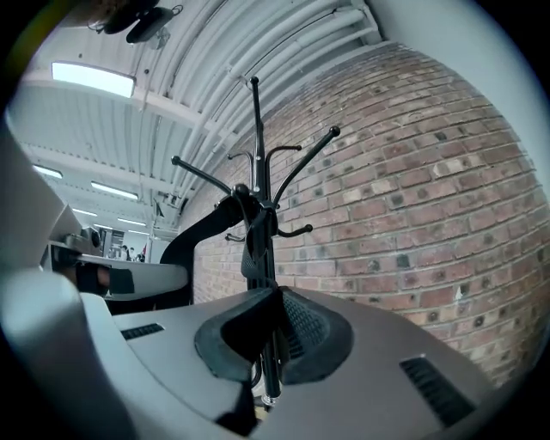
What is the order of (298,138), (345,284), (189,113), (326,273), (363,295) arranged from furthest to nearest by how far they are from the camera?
1. (189,113)
2. (298,138)
3. (326,273)
4. (345,284)
5. (363,295)

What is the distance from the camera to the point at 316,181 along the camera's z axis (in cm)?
51.7

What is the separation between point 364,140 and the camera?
1.303ft

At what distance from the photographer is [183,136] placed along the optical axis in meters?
1.40

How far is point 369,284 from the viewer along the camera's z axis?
12.59 inches

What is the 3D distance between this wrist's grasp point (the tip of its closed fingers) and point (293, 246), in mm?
436

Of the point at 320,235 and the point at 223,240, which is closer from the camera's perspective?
the point at 320,235

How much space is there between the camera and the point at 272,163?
0.74m

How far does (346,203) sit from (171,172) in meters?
3.01

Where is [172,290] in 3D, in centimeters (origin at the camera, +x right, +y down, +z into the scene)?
(-9.4, 6.2, 8.8)

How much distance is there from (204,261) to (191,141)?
1.30 meters

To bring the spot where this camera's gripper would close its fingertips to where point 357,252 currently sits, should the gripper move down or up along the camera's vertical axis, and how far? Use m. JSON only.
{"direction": "down", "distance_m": 0.046}

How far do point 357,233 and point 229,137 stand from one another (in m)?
1.47

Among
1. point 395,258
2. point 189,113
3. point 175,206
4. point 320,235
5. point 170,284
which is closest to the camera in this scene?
point 170,284

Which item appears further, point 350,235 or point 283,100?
point 283,100

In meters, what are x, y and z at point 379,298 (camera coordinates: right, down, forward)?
(0.298, 0.229, 0.289)

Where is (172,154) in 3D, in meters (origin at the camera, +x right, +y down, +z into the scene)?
(-1.760, -1.112, 1.659)

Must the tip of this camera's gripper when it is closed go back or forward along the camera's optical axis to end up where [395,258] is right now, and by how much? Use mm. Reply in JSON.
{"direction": "forward", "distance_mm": 180}

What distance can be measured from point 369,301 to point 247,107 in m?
1.50

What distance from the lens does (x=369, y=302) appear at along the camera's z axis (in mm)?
304

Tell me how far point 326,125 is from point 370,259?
623mm

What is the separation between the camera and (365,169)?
15.26 inches

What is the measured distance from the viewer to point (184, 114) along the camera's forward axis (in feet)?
3.31

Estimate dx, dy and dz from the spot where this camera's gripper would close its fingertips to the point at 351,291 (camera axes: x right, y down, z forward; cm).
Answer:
(23.9, 17.3, 24.3)

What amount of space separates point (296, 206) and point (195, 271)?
154.7 cm

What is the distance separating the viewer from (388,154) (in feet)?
1.10

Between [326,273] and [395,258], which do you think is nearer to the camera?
[395,258]
